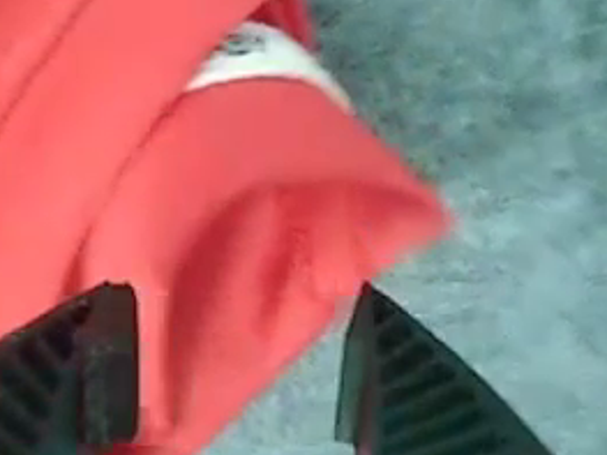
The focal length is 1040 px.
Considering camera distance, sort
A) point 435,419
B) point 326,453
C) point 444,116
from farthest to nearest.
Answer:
point 326,453
point 444,116
point 435,419

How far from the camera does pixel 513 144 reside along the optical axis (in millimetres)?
170

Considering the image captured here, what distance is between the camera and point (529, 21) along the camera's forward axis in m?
0.161

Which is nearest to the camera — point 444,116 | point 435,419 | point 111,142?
point 435,419

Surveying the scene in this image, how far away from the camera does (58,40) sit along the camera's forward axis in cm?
14.2

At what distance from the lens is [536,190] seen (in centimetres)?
17.4

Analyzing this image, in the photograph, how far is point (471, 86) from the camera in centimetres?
16.5

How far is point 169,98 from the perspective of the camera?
0.141m

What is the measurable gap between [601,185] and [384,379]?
0.244ft

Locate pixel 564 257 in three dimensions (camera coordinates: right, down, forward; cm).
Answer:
(4.3, 0.5, 18.0)

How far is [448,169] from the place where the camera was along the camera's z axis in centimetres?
17.1

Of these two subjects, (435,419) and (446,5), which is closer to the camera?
(435,419)

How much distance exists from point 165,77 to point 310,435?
0.081 m

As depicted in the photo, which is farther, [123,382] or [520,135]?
[520,135]

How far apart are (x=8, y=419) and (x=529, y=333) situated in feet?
0.348

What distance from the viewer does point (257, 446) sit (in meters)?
0.194

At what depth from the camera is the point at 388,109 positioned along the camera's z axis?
166mm

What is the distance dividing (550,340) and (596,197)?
0.091 feet

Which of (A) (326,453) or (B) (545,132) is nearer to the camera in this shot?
(B) (545,132)

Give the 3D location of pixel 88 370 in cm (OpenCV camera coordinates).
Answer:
(-2.4, 1.6, 11.8)

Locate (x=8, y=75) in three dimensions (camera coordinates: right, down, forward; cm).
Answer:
(-4.2, -2.1, 14.2)

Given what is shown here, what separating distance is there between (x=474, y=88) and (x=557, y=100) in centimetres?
1.3

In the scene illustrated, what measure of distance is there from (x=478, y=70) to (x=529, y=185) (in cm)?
2.2
